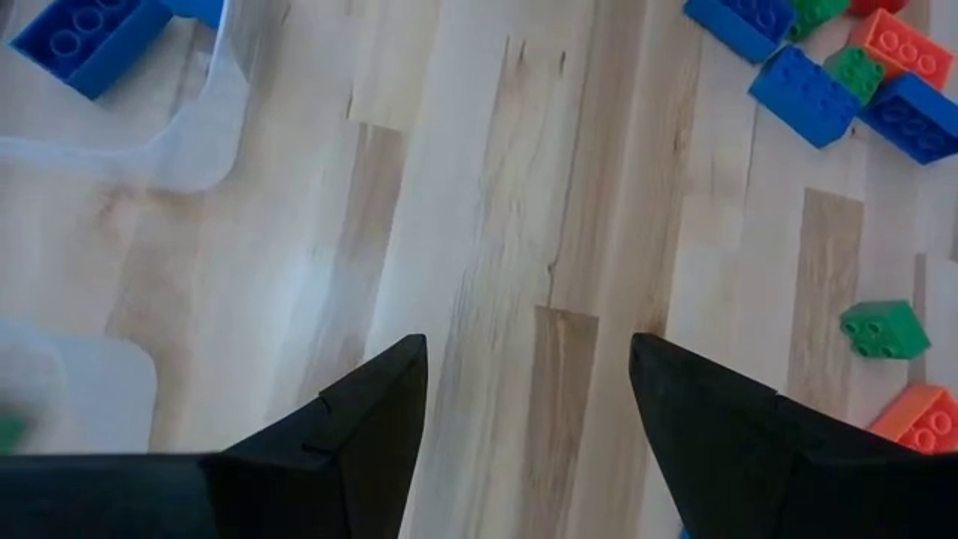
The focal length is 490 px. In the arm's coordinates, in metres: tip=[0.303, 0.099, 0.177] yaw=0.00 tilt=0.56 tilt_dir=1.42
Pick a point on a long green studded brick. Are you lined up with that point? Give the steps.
Long green studded brick: at (883, 330)
Where the gripper would land: (473, 369)
Offset right in the image ≈ 0.249 m
Offset up in the image ≈ 0.024 m
Image right, in the arm's axes = (cos(yaw), sin(yaw)) = (cos(0.00), sin(0.00)) = (1.000, 0.000)
Image up, in the arm's axes = (-sin(yaw), cos(yaw)) = (0.000, 1.000)
Move = offset right · image right + offset up · image up = 0.249 · (1.000, 0.000) + 0.024 · (0.000, 1.000) = (0.249, 0.024) m
Goal = tip + move = (0.303, 0.099) + (0.249, 0.024) = (0.552, 0.123) m
Length of the move = √(0.249² + 0.024²) = 0.250 m
Lined up (within 0.02 m)? 0.250 ≥ 0.02, so no
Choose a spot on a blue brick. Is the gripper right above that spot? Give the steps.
Blue brick: at (87, 38)
Where the gripper would land: (473, 369)
Offset right in the image ≈ -0.196 m
Offset up in the image ≈ 0.159 m
Image right, in the arm's axes = (cos(yaw), sin(yaw)) = (cos(0.00), sin(0.00)) = (1.000, 0.000)
Image up, in the arm's axes = (-sin(yaw), cos(yaw)) = (0.000, 1.000)
Move = offset right · image right + offset up · image up = -0.196 · (1.000, 0.000) + 0.159 · (0.000, 1.000) = (-0.196, 0.159) m
Goal = tip + move = (0.303, 0.099) + (-0.196, 0.159) = (0.107, 0.258) m
Length of the move = √((-0.196)² + 0.159²) = 0.252 m
Lined up (within 0.02 m)? 0.252 ≥ 0.02, so no
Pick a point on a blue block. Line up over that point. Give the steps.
Blue block: at (797, 89)
Where the gripper would land: (473, 369)
Offset right in the image ≈ 0.206 m
Offset up in the image ≈ 0.177 m
Image right, in the arm's axes = (cos(yaw), sin(yaw)) = (cos(0.00), sin(0.00)) = (1.000, 0.000)
Image up, in the arm's axes = (-sin(yaw), cos(yaw)) = (0.000, 1.000)
Move = offset right · image right + offset up · image up = 0.206 · (1.000, 0.000) + 0.177 · (0.000, 1.000) = (0.206, 0.177) m
Goal = tip + move = (0.303, 0.099) + (0.206, 0.177) = (0.509, 0.276) m
Length of the move = √(0.206² + 0.177²) = 0.272 m
Lined up already (within 0.02 m)? 0.272 ≥ 0.02, so no
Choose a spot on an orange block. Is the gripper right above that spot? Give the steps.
Orange block: at (895, 45)
Where the gripper would land: (473, 369)
Offset right in the image ≈ 0.284 m
Offset up in the image ≈ 0.215 m
Image right, in the arm's axes = (cos(yaw), sin(yaw)) = (cos(0.00), sin(0.00)) = (1.000, 0.000)
Image up, in the arm's axes = (-sin(yaw), cos(yaw)) = (0.000, 1.000)
Move = offset right · image right + offset up · image up = 0.284 · (1.000, 0.000) + 0.215 · (0.000, 1.000) = (0.284, 0.215) m
Goal = tip + move = (0.303, 0.099) + (0.284, 0.215) = (0.587, 0.314) m
Length of the move = √(0.284² + 0.215²) = 0.356 m
Lined up (within 0.02 m)? 0.356 ≥ 0.02, so no
